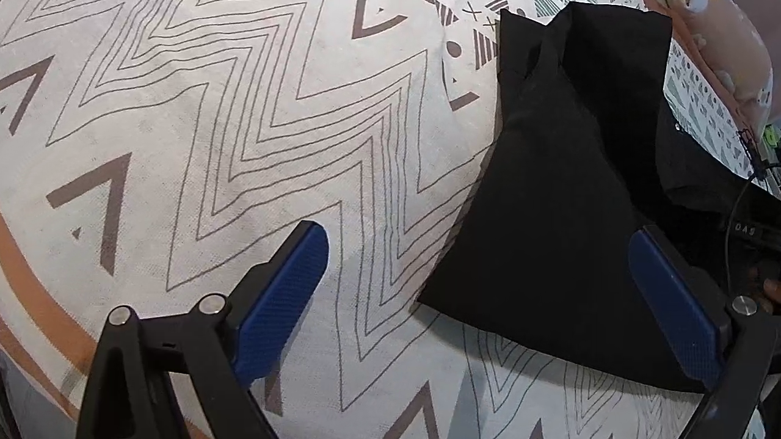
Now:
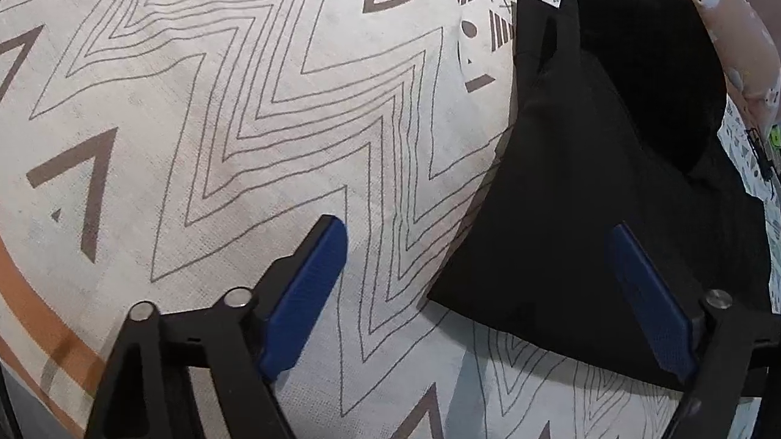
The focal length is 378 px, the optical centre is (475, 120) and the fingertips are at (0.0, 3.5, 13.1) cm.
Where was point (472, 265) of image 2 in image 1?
[460, 272]
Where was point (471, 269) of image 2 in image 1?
[459, 276]
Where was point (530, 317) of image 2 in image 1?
[515, 318]
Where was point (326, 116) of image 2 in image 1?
[321, 138]
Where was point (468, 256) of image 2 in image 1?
[456, 263]
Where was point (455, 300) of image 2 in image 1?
[446, 304]
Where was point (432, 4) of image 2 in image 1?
[417, 28]
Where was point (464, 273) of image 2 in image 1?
[452, 279]
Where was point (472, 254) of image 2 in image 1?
[459, 261]
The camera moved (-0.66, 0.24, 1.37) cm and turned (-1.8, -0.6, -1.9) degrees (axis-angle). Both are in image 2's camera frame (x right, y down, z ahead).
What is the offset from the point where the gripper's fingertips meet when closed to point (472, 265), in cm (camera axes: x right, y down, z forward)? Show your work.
Match in image 1: (460, 272)
Lens distortion: too large to triangulate
Depth ≈ 14.8 cm
Right of the camera ≈ -0.1 cm
Down from the camera ≈ 6.0 cm
Offset = (right, down, depth) - fingertips = (-0.1, 6.0, 14.8) - (0.0, 3.5, 13.1) = (-0.1, 2.5, 1.7) cm
Is that point where the fingertips would close? no
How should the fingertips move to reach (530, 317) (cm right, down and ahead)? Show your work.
Match in image 1: (515, 318)
Lens distortion: too large to triangulate
Depth ≈ 15.0 cm
Right of the camera ≈ 2.5 cm
Down from the camera ≈ 8.7 cm
Offset = (right, down, depth) - fingertips = (2.5, 8.7, 15.0) - (0.0, 3.5, 13.1) = (2.5, 5.2, 1.9) cm
Is that point where the fingertips would close? no
